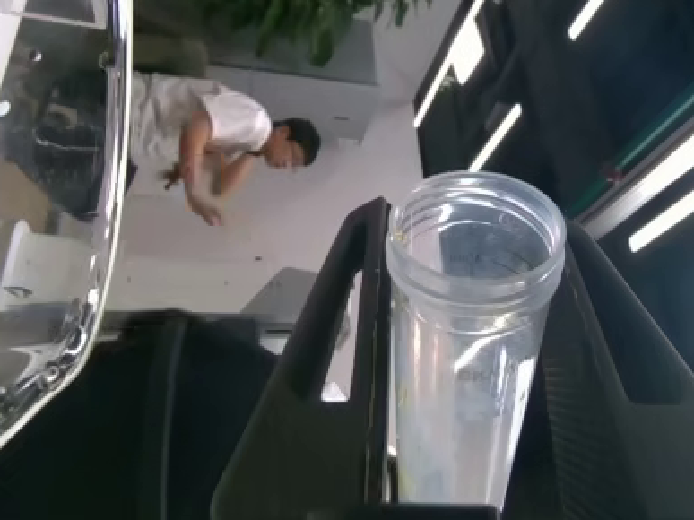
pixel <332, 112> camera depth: 3.55 m.
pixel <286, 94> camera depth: 3.39 m.
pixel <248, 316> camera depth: 1.90 m.
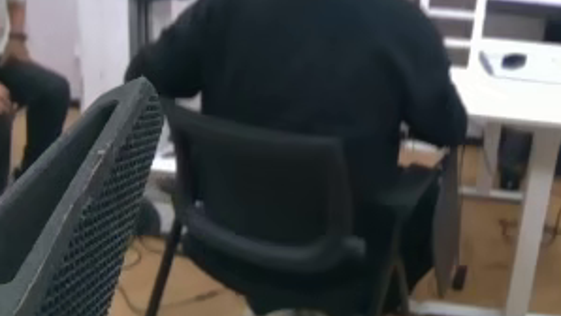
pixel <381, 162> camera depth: 1.22 m.
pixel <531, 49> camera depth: 2.39 m.
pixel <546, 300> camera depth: 2.00 m.
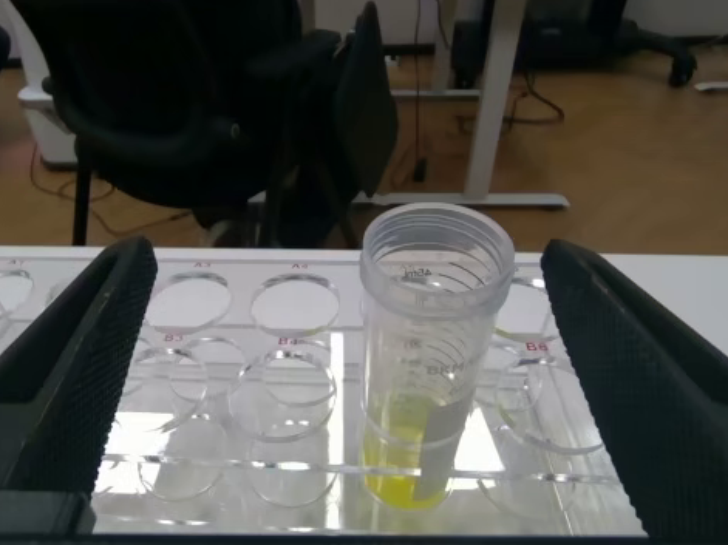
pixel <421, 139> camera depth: 2.07 m.
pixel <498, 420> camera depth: 0.21 m.
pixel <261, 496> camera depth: 0.18 m.
